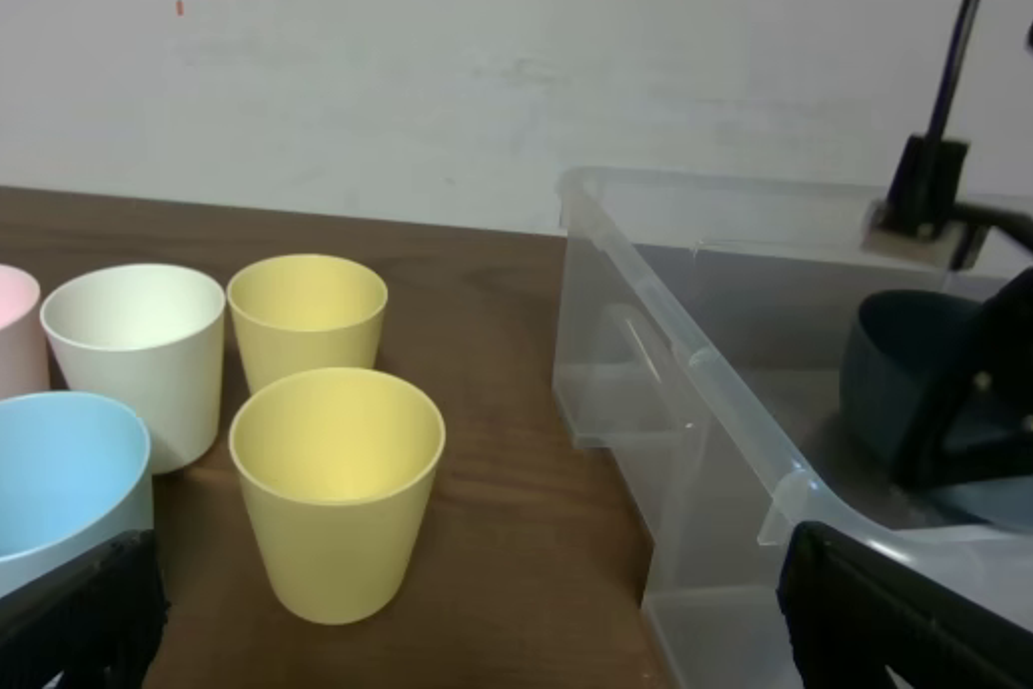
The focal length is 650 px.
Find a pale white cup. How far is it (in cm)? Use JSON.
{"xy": [132, 318], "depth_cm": 32.5}
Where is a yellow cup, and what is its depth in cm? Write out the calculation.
Location: (338, 432)
Edges: (317, 370), (385, 602)
Size in pixels = √((385 − 317)² + (602 − 370)²) = 242 px
Physical size ≈ 9.8 cm
Distance = focal length × physical size / size in pixels = 650 × 9.8 / 242 = 26.3 cm
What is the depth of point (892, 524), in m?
0.332
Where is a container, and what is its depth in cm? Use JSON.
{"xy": [702, 398], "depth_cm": 22.5}
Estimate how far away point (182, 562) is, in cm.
27.8
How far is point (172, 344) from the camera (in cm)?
27.3
